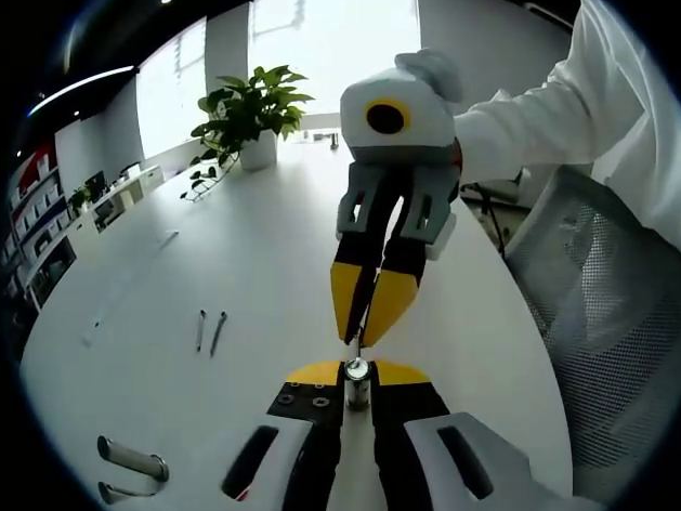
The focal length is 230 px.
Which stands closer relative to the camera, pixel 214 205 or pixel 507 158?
pixel 507 158

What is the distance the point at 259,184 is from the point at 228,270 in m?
0.348

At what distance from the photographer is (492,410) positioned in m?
0.115

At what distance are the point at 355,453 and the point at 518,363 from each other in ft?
0.511

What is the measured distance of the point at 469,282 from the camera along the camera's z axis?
0.229m

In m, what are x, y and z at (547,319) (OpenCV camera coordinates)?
(0.235, 0.073, 0.174)

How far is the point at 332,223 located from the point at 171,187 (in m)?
0.806

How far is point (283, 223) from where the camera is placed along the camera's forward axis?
14.23 inches

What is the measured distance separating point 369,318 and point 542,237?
253 mm

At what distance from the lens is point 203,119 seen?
212.5cm

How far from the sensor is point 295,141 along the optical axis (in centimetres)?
113.8

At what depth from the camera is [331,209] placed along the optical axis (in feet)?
1.272

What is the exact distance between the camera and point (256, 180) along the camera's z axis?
0.581m

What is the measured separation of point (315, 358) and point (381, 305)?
85 millimetres

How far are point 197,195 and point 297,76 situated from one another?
1.521ft

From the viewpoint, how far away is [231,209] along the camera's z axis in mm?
434

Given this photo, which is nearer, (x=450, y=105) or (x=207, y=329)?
(x=450, y=105)

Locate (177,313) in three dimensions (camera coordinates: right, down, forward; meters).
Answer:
(-0.194, 0.066, 0.214)

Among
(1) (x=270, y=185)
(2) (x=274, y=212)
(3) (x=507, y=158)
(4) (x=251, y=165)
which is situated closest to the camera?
(3) (x=507, y=158)

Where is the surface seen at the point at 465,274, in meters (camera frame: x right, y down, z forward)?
(0.145, 0.022, 0.240)

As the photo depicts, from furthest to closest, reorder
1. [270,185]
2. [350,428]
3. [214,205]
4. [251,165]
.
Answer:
[251,165] > [270,185] > [214,205] > [350,428]

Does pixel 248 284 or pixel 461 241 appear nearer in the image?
pixel 248 284

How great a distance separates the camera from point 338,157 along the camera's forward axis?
2.369ft
